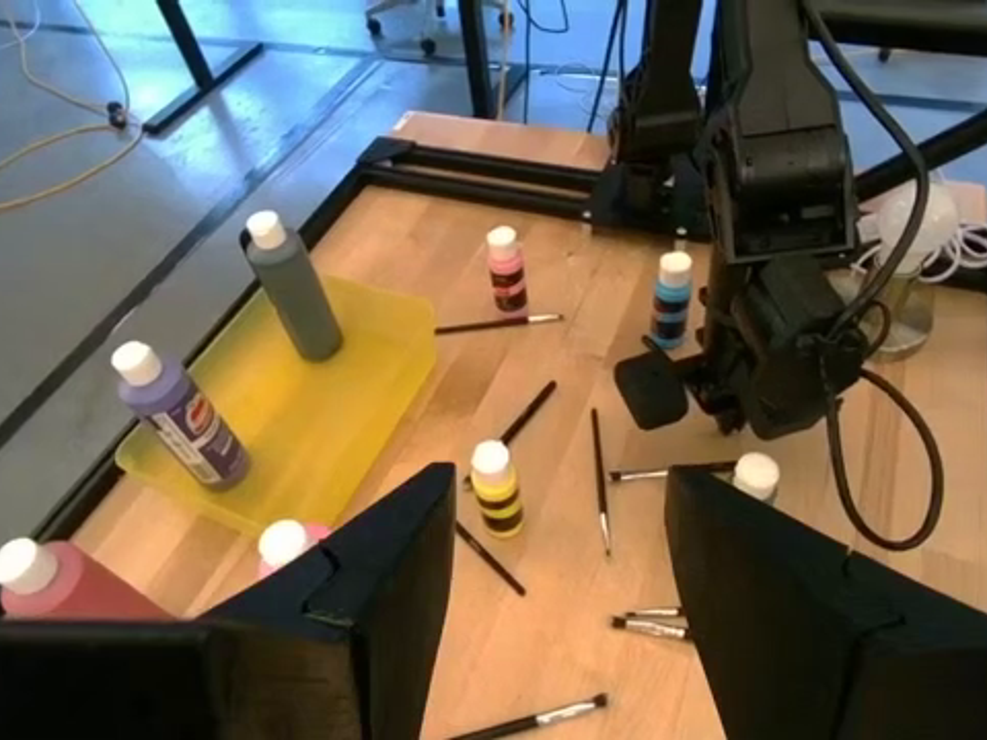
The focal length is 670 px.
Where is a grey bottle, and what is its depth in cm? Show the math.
Location: (274, 249)
Edges: (270, 297), (315, 273)
Apparent size = sqrt((315 - 270)^2 + (297 - 273)^2) = 51 px
Physical size ≈ 4.7 cm
Depth = focal length * physical size / apparent size = 670 * 4.7 / 51 = 61.7 cm
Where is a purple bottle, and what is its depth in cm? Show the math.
Location: (159, 393)
Edges: (158, 432), (200, 393)
Apparent size = sqrt((200 - 158)^2 + (432 - 393)^2) = 57 px
Physical size ≈ 4.3 cm
Depth = focal length * physical size / apparent size = 670 * 4.3 / 57 = 50.5 cm
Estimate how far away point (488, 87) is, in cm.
244.2
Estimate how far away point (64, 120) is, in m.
2.909
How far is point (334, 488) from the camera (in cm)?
58.6
